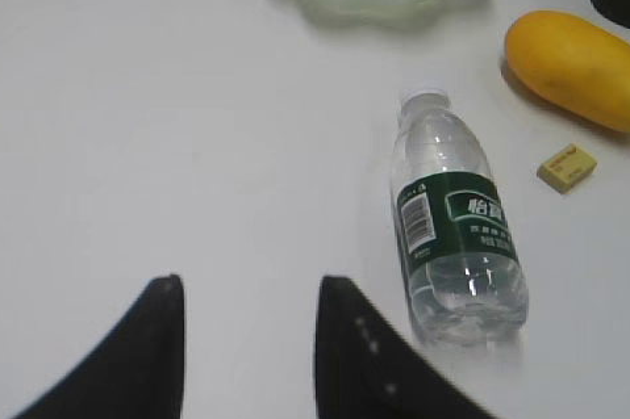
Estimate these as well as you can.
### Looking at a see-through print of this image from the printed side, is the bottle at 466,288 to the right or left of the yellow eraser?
left

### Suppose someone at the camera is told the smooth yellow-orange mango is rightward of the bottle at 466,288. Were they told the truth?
yes

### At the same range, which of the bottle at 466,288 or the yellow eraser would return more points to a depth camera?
the bottle

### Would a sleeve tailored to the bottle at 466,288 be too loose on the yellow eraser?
yes

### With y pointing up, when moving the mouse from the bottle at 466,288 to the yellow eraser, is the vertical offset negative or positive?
positive

